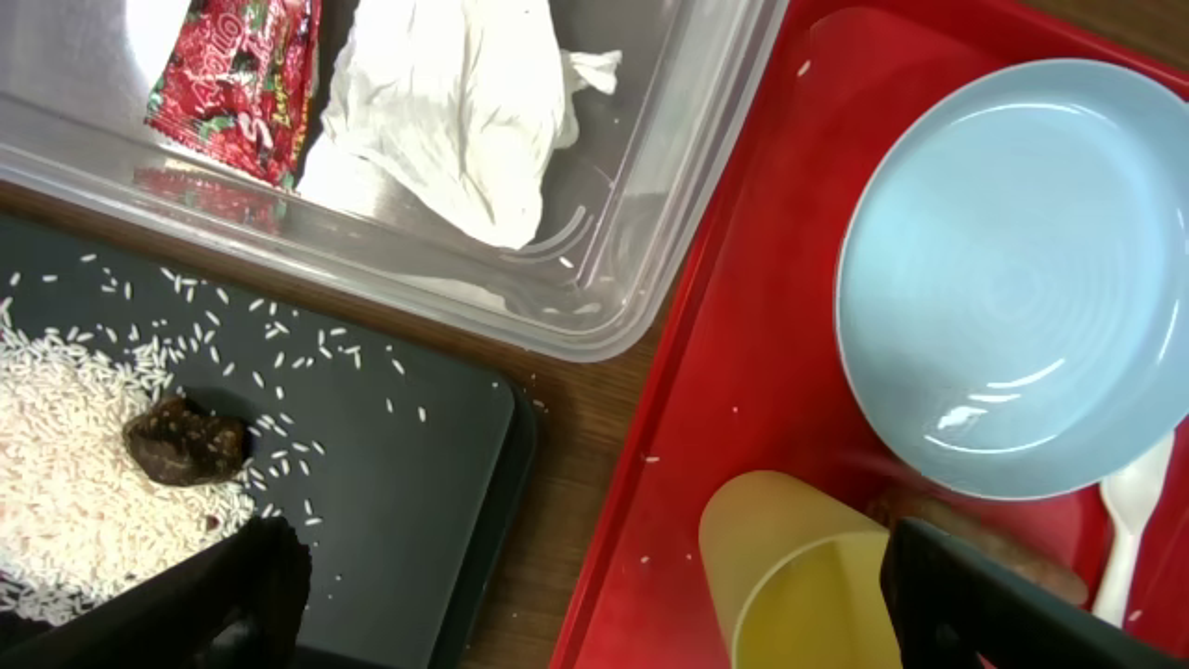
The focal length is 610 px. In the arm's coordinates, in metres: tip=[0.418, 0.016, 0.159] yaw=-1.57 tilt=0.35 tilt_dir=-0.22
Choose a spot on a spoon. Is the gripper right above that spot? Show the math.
Spoon: pixel (1134, 485)
Where the gripper would land: (564, 368)
Offset right in the picture ≈ 0.270 m
Offset up in the picture ≈ -0.057 m
Picture right, in the arm's axes = (cos(yaw), sin(yaw)) = (cos(-1.57), sin(-1.57)) = (0.001, -1.000)
Picture up, in the arm's axes = (-sin(yaw), cos(yaw)) = (1.000, 0.001)
Move = offset right * picture right + offset up * picture up = 0.270 * (0.001, -1.000) + (-0.057) * (1.000, 0.001) = (-0.057, -0.270) m
New position = tip + move = (0.418, 0.016) + (-0.057, -0.270) = (0.361, -0.254) m
Length of the move = sqrt((-0.057)^2 + (-0.270)^2) = 0.276 m
Lined up (within 0.02 m)? 0.276 >= 0.02, so no
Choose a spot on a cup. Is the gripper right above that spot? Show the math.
Cup: pixel (790, 545)
Where the gripper would land: (564, 368)
Offset right in the picture ≈ 0.071 m
Offset up in the picture ≈ -0.045 m
Picture right, in the arm's axes = (cos(yaw), sin(yaw)) = (cos(-1.57), sin(-1.57)) = (0.001, -1.000)
Picture up, in the arm's axes = (-sin(yaw), cos(yaw)) = (1.000, 0.001)
Move = offset right * picture right + offset up * picture up = 0.071 * (0.001, -1.000) + (-0.045) * (1.000, 0.001) = (-0.045, -0.071) m
New position = tip + move = (0.418, 0.016) + (-0.045, -0.071) = (0.373, -0.055) m
Length of the move = sqrt((-0.045)^2 + (-0.071)^2) = 0.084 m
Lined up (within 0.02 m)? 0.084 >= 0.02, so no
